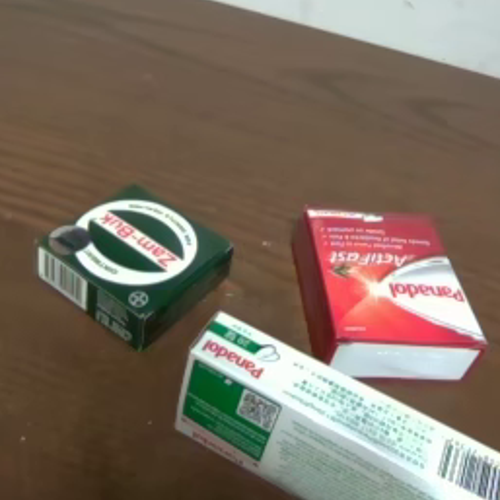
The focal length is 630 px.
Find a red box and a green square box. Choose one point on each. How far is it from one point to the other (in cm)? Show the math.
Red box: at (388, 312), depth ≈ 28.1 cm
Green square box: at (133, 261), depth ≈ 27.9 cm
Gap in the image plane ≈ 11.5 cm
Depth gap = 28.1 - 27.9 = 0.2 cm
Distance = sqrt(gap in the image plane^2 + depth gap^2) = sqrt(11.5^2 + 0.2^2) = 11.5 cm
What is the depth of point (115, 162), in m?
0.38
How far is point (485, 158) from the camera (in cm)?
46.5
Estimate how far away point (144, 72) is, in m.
0.46
